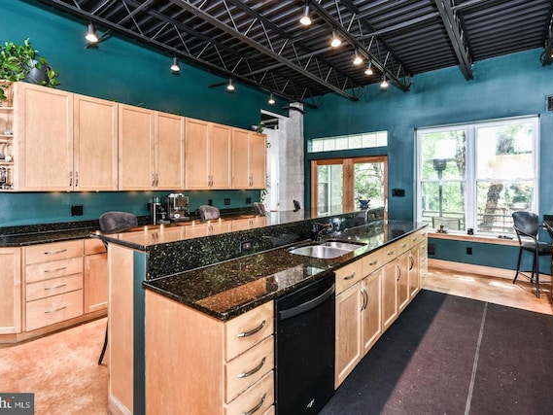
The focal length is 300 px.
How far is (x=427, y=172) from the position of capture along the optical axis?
5859 mm

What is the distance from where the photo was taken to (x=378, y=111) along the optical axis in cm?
631

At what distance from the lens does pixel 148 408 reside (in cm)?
159

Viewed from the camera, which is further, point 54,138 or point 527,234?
point 527,234

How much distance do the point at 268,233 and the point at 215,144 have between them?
9.91ft

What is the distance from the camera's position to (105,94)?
4.07 m

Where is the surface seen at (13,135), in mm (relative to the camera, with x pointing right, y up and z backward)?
(-2596, 710, -3000)

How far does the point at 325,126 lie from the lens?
711cm

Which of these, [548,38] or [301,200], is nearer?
[548,38]

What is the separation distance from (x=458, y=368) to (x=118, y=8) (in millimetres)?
5114

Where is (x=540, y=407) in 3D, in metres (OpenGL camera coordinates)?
(1.75, -1.32, -1.99)

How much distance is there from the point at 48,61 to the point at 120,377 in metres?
3.67

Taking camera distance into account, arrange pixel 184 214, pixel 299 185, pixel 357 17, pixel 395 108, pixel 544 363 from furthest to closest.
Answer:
pixel 299 185
pixel 395 108
pixel 184 214
pixel 357 17
pixel 544 363

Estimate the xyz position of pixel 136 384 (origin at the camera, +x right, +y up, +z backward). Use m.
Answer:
(-0.77, -0.98, -1.68)

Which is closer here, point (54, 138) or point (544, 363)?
point (544, 363)

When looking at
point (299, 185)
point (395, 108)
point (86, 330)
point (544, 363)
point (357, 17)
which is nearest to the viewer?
point (544, 363)

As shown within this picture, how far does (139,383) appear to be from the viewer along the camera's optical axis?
5.45 feet

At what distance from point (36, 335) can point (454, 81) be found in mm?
7006

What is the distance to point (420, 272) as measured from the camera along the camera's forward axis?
154 inches

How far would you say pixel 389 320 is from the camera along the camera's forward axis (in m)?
2.88

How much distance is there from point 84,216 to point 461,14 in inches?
214

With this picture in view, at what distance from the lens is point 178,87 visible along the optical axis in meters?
4.97

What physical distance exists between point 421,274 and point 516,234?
7.17ft
